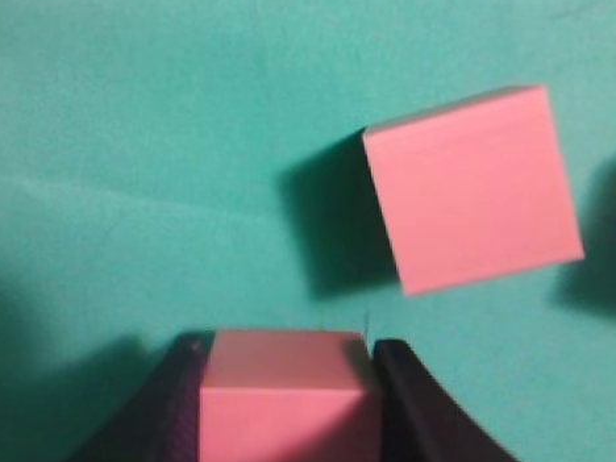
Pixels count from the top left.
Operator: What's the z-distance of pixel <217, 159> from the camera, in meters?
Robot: 0.145m.
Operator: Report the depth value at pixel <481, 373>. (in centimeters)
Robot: 14.9cm.
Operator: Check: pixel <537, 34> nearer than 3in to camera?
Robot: No.
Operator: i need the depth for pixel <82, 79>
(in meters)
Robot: 0.145m.
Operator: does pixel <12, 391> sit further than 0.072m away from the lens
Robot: Yes.
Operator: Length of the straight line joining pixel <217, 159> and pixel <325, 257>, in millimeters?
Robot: 33mm.
